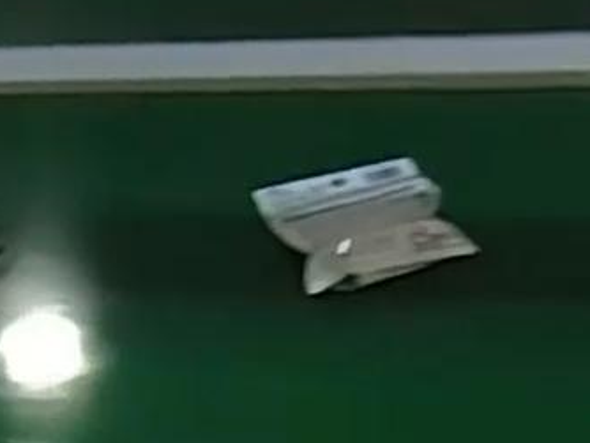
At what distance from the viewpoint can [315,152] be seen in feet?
3.480

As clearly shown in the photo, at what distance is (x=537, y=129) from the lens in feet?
3.490

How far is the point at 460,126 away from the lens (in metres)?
1.064

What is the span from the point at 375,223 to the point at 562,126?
44.5cm

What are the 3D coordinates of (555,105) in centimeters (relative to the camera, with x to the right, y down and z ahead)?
(22.9, -10.3, 106.0)

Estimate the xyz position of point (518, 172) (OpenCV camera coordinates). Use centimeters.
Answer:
(19.9, -4.4, 107.3)

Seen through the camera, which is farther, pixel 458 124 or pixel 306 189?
pixel 458 124

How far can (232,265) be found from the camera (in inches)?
40.86

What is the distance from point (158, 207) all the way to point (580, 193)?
14.83 inches

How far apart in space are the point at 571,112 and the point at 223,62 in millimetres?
404

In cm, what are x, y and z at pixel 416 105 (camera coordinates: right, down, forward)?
(10.6, -10.3, 105.5)

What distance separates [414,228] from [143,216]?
14.85 inches

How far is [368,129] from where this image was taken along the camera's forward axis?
41.72 inches

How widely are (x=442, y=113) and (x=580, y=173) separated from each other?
5.30 inches

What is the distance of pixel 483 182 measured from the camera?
1.077 m

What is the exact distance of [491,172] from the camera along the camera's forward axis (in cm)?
107.4

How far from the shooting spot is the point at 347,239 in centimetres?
65.6

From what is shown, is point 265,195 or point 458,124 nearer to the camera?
point 265,195

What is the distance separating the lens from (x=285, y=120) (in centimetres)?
103.8

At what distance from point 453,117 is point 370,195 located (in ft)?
1.187
